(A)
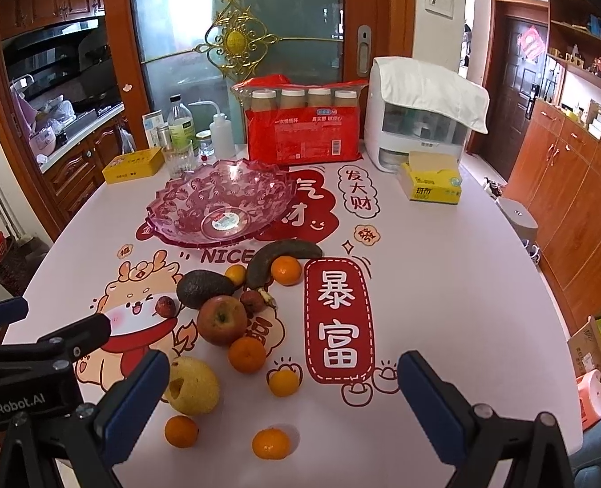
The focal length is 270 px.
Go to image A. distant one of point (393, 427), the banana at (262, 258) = the banana at (262, 258)
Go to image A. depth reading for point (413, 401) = 8.9 centimetres
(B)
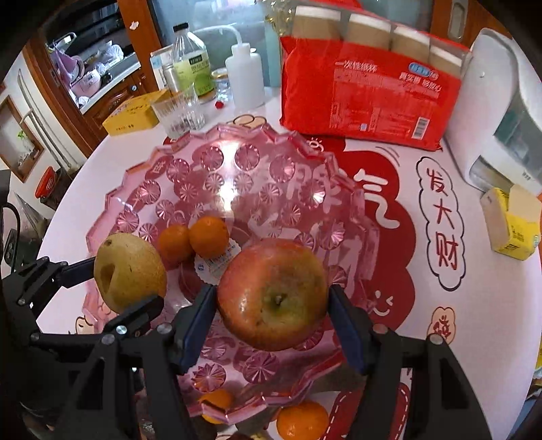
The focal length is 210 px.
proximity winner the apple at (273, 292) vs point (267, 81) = the apple at (273, 292)
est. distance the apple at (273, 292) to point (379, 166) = 25.3 centimetres
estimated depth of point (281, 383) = 10.8 centimetres
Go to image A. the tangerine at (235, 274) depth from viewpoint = 39.0 centimetres
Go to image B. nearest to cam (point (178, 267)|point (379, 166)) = point (178, 267)
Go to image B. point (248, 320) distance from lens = 9.2 centimetres
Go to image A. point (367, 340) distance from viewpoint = 34.2 centimetres
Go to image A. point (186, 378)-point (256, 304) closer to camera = point (186, 378)
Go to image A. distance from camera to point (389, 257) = 45.2 centimetres
